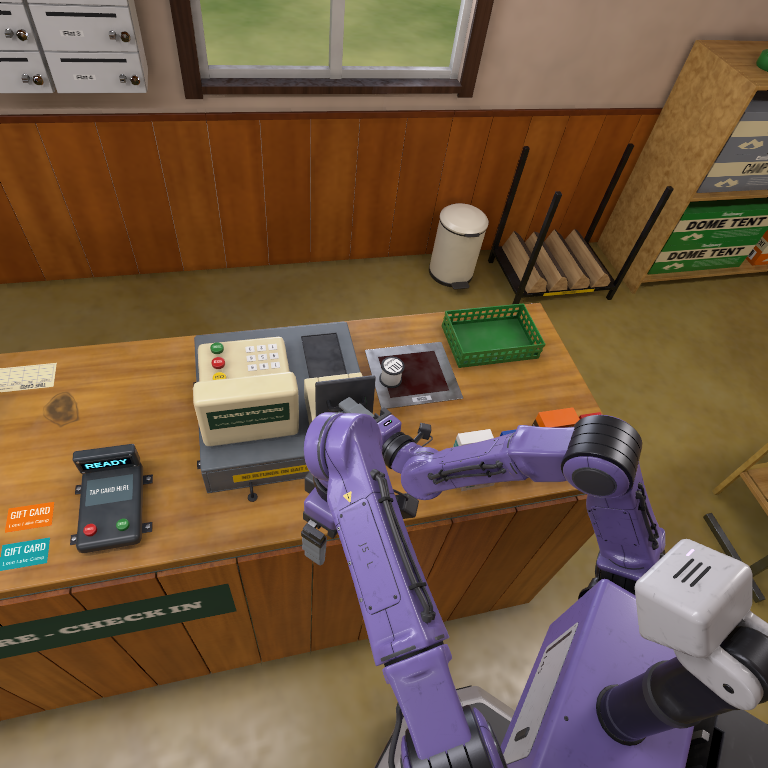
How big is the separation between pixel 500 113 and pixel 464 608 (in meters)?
2.174

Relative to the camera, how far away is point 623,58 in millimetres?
2626

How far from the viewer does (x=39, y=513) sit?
1182mm

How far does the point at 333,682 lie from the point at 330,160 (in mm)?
2173

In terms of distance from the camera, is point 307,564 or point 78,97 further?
point 78,97

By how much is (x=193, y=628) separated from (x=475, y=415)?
2.946ft

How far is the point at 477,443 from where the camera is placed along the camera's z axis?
0.932m

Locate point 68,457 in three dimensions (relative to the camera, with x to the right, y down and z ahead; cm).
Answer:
(-69.8, 16.3, 126.8)

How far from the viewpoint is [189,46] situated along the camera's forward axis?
2.165 metres

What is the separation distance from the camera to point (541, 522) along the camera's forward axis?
1440mm

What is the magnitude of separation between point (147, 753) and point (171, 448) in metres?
1.036

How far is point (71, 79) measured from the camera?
1.996m

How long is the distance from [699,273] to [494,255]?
46.71 inches

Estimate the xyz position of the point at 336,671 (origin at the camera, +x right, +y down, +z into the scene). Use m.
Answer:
(-0.156, 0.942, 1.878)

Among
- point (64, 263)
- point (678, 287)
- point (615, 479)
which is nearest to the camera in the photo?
point (615, 479)

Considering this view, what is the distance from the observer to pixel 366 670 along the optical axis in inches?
74.38

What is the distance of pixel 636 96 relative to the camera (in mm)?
2796

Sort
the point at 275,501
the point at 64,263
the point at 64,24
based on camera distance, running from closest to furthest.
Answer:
the point at 275,501
the point at 64,24
the point at 64,263

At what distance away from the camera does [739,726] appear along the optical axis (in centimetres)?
75.3

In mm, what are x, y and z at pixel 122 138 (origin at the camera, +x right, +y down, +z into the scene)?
(-1086, -1019, 2379)

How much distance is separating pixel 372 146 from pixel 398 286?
0.723 metres

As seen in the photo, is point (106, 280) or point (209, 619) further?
point (106, 280)

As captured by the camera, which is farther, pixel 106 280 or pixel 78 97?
pixel 106 280
